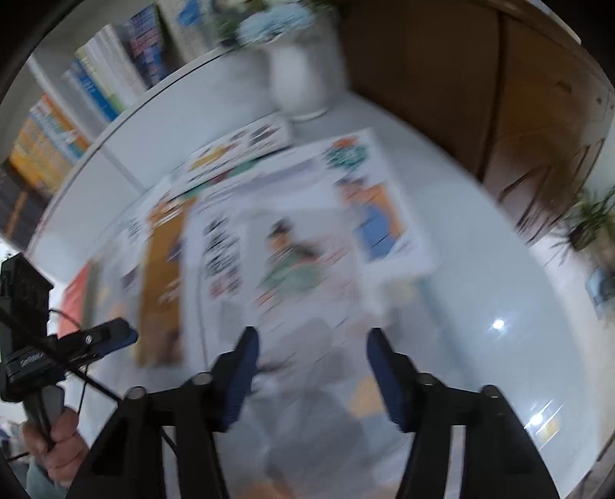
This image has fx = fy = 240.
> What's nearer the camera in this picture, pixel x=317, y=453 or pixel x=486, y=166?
pixel x=317, y=453
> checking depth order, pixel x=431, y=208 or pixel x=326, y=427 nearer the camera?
pixel x=326, y=427
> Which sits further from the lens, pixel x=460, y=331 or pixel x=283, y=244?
pixel x=283, y=244
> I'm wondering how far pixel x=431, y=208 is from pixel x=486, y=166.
9.5 cm
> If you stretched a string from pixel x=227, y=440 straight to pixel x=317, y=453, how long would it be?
8.2 cm
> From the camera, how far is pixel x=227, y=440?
16.2 cm
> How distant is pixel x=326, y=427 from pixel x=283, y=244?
16.4 cm
